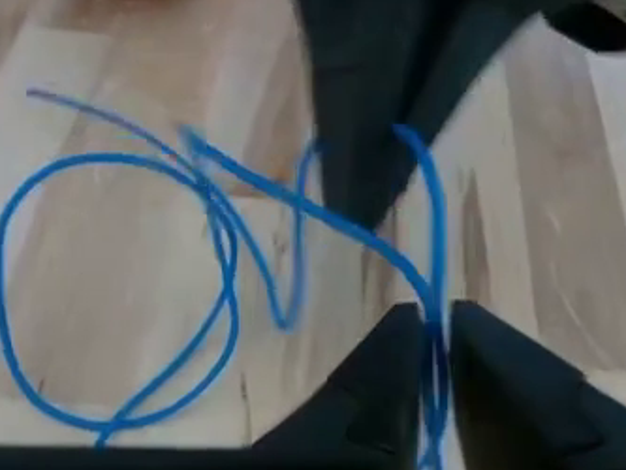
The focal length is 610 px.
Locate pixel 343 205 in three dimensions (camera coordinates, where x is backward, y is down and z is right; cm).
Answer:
(-13.4, -0.6, 0.7)

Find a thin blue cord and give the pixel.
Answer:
(111, 277)

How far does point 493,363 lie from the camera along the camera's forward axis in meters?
0.075

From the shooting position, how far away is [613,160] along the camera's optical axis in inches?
10.11

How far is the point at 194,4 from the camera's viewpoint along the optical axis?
0.953ft

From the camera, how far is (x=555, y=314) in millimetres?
215

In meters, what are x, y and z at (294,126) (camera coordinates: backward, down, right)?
(-0.255, -0.045, -0.007)

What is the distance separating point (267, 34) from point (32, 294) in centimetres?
15.3

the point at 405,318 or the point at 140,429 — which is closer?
the point at 405,318

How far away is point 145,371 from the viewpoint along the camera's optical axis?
0.196m

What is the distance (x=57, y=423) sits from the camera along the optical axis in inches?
7.34

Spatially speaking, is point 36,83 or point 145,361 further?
point 36,83

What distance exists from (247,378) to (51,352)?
6.2 cm

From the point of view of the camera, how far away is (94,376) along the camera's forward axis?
195mm

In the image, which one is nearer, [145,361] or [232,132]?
[145,361]

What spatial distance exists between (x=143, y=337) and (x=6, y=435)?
0.046 metres

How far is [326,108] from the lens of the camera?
0.452 feet

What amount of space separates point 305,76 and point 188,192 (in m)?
0.079
